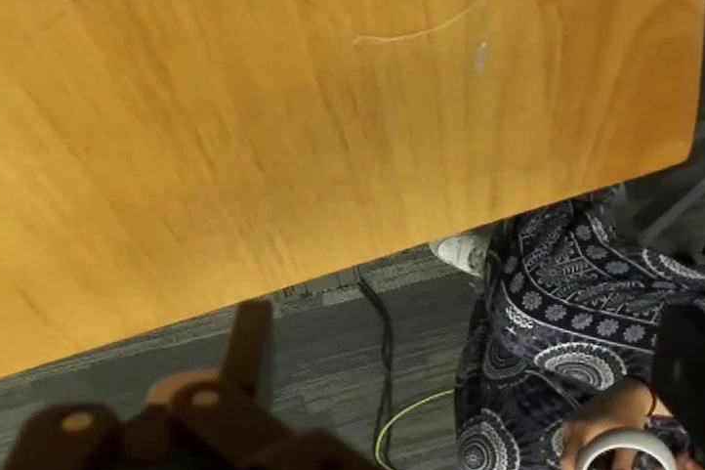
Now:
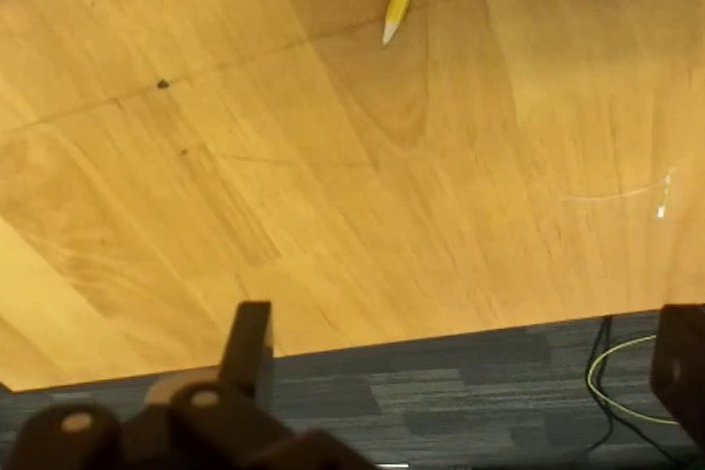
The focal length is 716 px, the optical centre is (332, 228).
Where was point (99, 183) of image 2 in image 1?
out of view
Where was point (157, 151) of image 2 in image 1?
out of view
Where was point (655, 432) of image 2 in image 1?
out of view
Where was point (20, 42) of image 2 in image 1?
out of view
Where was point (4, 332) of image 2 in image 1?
out of view
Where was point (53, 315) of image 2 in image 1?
out of view
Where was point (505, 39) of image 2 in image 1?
out of view
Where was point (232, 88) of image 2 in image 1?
out of view
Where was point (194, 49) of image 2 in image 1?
out of view
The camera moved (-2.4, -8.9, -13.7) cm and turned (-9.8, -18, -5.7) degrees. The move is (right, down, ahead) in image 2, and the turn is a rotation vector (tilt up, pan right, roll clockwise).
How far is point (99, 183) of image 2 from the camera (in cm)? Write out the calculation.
Same point in image 1: out of view, so can't triangulate
Depth: about 39.8 cm
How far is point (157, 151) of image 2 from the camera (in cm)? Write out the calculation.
Same point in image 1: out of view, so can't triangulate
Depth: about 37.4 cm
